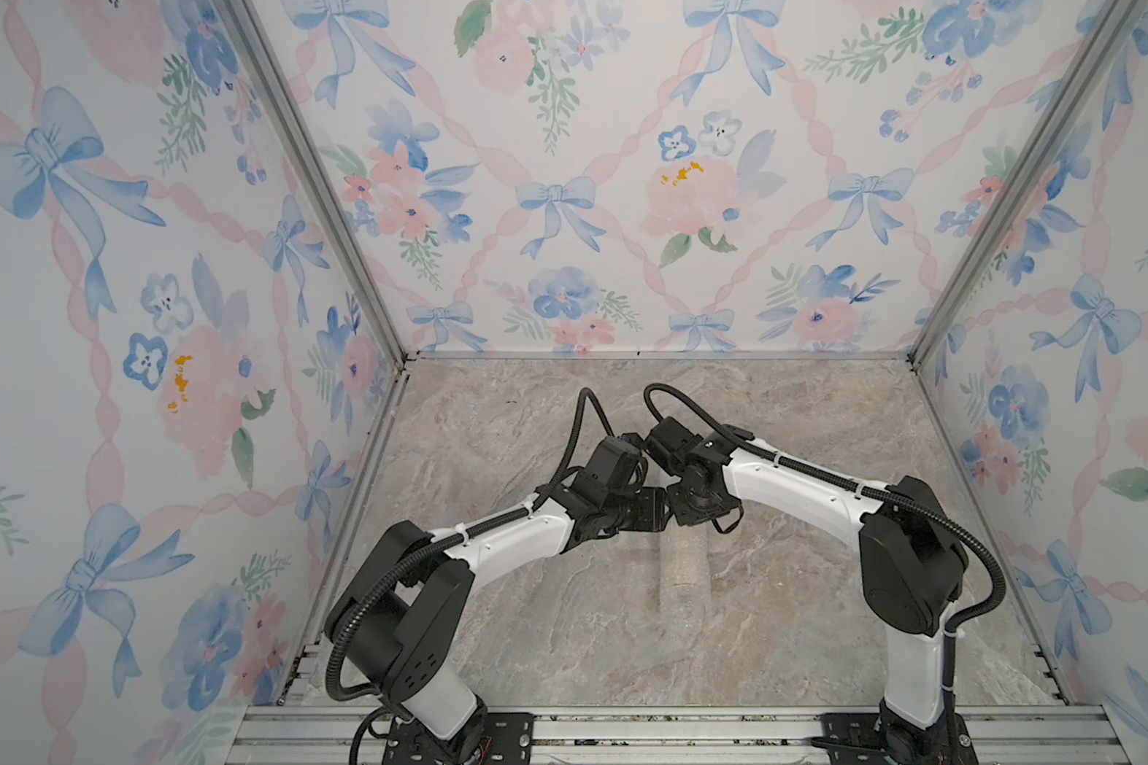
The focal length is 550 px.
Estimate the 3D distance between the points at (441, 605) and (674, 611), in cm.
45.0
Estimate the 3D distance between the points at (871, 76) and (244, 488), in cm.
110.0
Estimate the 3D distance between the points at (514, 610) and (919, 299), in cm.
100.4
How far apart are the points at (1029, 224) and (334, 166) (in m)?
1.186
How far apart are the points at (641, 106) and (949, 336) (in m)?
0.799
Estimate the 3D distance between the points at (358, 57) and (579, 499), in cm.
72.5
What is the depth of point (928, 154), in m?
0.919
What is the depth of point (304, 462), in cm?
91.5
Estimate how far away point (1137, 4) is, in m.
0.721
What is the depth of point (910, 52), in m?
0.804
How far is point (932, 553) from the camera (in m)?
0.530
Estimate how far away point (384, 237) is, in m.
1.023
